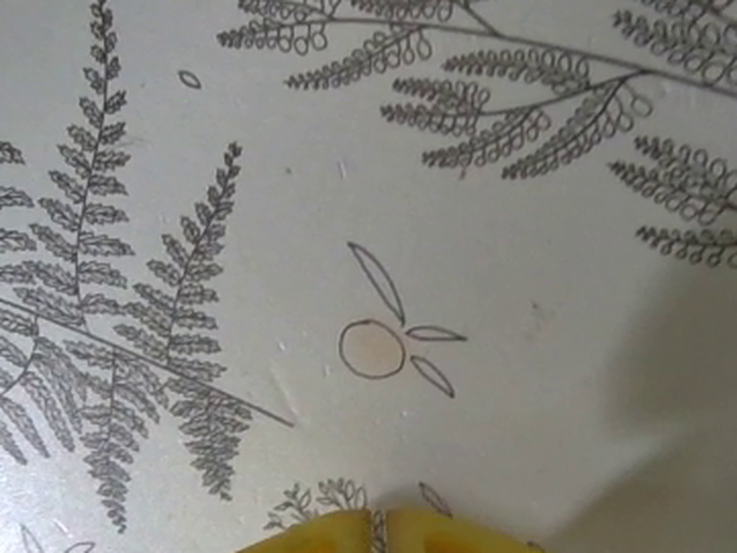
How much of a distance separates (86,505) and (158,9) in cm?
7.4

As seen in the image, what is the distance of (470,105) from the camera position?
0.296ft

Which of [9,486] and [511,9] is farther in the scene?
[9,486]

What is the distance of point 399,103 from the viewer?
92mm

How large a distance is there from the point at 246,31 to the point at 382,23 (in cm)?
1.7

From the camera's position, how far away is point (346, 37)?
9.2 cm

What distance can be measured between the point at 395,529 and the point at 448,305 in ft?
0.088

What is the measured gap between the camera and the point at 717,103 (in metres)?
0.083

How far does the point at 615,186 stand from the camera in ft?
0.288

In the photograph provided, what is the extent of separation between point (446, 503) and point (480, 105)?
0.166 feet

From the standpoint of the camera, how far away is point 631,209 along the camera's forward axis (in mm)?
88

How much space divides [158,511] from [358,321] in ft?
0.146

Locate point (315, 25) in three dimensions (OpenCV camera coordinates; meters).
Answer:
(-0.006, -0.030, 0.093)

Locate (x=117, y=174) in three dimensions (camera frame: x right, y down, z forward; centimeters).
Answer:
(-3.3, -1.4, 10.6)

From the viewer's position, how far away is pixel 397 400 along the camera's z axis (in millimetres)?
102

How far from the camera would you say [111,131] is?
0.343ft

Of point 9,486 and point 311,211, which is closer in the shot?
point 311,211

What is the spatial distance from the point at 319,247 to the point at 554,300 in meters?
0.029

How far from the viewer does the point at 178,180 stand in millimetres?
103

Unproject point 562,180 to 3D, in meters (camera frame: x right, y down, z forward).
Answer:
(0.022, -0.011, 0.089)

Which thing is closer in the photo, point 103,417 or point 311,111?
point 311,111
